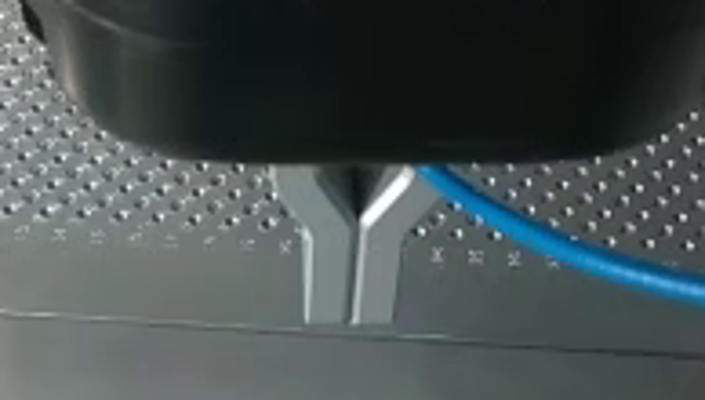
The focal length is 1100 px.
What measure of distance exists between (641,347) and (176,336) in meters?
0.227

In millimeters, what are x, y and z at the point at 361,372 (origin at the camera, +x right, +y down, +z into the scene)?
(4, 83, 525)

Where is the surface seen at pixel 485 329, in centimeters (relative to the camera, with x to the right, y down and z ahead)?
(6.5, 6.4, 54.9)

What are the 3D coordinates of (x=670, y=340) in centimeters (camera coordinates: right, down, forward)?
(15.5, 6.9, 55.3)

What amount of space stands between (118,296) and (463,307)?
0.568 ft

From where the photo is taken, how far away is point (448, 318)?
1.812 ft

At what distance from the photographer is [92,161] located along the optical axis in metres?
0.608

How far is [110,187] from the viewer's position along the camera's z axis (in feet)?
1.955

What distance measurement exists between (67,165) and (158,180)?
5.2 cm

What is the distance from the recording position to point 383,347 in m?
0.536

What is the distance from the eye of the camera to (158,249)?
56.8 centimetres

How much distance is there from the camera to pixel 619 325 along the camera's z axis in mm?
557

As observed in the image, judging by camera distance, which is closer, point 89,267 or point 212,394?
point 212,394

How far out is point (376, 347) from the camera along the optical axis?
0.536 meters

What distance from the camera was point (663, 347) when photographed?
549 mm

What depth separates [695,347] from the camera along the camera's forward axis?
0.551 m

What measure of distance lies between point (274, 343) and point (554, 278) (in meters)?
0.150

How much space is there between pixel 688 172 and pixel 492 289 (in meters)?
0.146

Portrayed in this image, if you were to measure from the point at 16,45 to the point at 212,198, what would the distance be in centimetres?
17.6
